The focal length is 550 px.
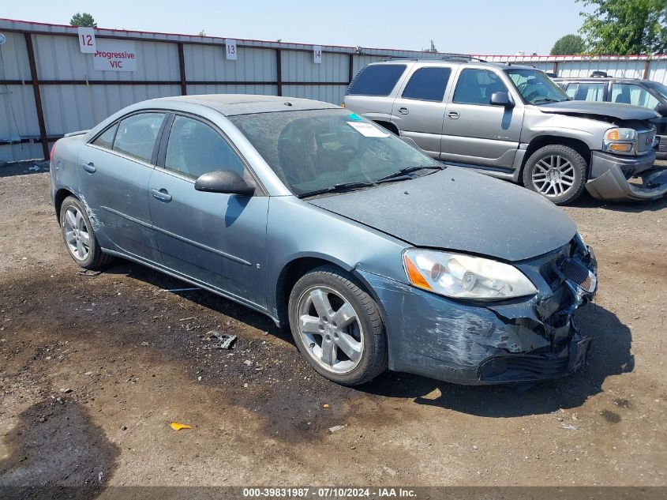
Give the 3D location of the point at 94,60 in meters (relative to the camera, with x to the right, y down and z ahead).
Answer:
(-5.34, -4.23, 12.23)

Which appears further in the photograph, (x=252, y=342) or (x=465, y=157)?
(x=465, y=157)

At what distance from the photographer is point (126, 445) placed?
2.87m

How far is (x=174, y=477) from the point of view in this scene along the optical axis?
2643 millimetres

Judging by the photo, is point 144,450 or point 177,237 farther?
point 177,237

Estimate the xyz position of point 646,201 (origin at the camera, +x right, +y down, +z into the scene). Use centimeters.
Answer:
(458, -70, 802)

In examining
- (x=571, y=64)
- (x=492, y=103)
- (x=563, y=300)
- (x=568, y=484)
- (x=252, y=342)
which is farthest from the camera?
(x=571, y=64)

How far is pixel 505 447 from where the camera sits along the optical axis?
2.84 m

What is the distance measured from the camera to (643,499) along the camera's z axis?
2.47 m

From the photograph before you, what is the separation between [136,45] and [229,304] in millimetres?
10566

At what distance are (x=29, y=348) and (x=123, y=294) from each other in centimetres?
103

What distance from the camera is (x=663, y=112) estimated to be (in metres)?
9.79

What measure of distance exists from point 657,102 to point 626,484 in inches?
375

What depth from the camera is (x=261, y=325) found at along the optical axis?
4.21 metres

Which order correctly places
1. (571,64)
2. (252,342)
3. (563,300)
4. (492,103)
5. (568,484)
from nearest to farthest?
(568,484)
(563,300)
(252,342)
(492,103)
(571,64)

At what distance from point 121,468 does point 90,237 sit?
2880 mm

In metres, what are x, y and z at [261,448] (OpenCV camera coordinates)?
(-0.37, 1.03, 2.85)

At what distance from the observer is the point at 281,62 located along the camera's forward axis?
16.3 meters

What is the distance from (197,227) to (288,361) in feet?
3.73

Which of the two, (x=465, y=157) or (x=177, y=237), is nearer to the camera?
(x=177, y=237)

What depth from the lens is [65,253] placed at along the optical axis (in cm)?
582

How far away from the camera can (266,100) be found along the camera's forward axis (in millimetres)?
4473

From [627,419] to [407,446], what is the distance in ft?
4.13
